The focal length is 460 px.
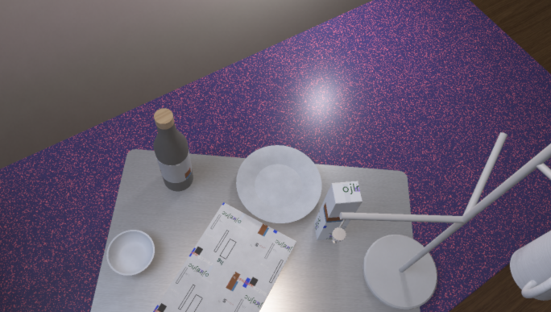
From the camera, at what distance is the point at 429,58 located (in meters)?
1.156

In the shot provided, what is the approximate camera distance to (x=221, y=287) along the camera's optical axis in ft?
2.748

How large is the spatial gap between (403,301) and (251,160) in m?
0.402

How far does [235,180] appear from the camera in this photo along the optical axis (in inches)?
37.54

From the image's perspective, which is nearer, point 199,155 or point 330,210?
point 330,210

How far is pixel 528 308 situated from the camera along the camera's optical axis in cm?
157.0

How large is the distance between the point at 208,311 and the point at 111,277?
0.620 feet

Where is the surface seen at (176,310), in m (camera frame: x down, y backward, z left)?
(0.273, -0.812, 0.176)

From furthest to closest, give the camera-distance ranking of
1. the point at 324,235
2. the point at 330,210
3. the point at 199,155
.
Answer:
the point at 199,155, the point at 324,235, the point at 330,210

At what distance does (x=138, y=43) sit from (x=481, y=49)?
85.8cm

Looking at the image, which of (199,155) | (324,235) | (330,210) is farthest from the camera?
(199,155)

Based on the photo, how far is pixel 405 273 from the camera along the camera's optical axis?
2.867ft

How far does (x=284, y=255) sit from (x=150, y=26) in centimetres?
60.5

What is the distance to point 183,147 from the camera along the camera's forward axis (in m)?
0.813

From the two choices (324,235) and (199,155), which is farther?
(199,155)

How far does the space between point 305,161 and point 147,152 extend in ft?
1.093

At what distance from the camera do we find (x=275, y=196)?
36.97 inches

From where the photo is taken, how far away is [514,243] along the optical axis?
0.936 m

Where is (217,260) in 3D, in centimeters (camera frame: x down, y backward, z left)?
(19.4, -86.1, 10.8)

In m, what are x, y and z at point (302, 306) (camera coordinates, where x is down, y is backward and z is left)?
(0.277, -0.844, -0.049)

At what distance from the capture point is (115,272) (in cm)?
82.3

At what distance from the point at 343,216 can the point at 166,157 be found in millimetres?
358
